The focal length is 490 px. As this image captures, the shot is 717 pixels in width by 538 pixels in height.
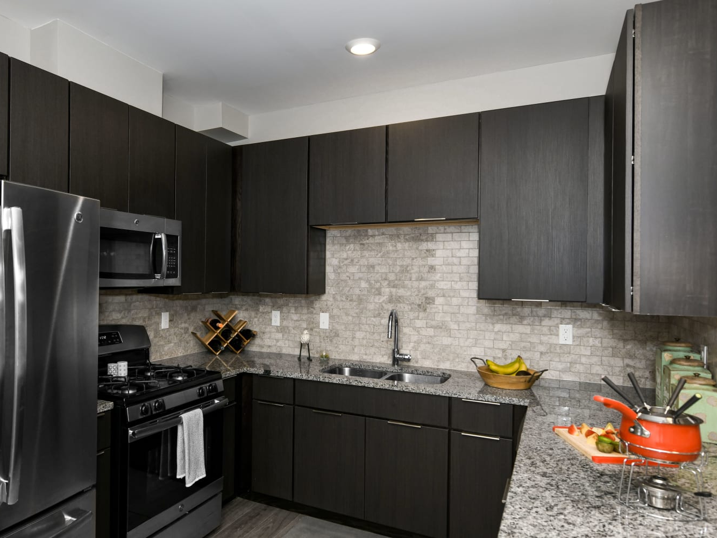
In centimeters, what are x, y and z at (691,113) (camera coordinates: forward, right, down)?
(161, 112, -52)

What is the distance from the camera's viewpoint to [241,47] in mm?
2661

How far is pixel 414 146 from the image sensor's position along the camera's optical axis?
9.53ft

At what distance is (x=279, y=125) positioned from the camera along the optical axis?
3707 mm

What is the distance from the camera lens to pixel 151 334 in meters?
3.22

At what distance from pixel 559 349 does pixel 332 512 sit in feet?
5.48

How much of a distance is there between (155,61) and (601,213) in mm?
2619

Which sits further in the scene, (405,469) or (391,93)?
(391,93)

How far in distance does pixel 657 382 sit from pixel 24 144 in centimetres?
302

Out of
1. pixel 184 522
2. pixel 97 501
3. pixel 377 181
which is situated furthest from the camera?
pixel 377 181

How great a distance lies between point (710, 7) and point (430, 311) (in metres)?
2.08

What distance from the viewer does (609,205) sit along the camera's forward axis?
2213mm

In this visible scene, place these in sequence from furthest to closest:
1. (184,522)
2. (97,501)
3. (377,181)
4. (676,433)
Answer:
(377,181) → (184,522) → (97,501) → (676,433)

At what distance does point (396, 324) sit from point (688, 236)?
1883 mm

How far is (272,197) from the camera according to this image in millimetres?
3340

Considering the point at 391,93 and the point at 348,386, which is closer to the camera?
the point at 348,386

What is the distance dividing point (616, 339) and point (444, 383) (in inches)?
39.1

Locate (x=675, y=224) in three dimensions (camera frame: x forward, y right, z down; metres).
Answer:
(1.62, 1.07, -0.15)

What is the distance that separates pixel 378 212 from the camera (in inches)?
119

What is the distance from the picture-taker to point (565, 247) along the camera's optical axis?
2.53 m

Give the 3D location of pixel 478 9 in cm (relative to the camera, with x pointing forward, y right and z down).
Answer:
(226, 56, -120)

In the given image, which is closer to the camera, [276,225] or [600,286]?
[600,286]

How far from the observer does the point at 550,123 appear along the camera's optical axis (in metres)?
2.56
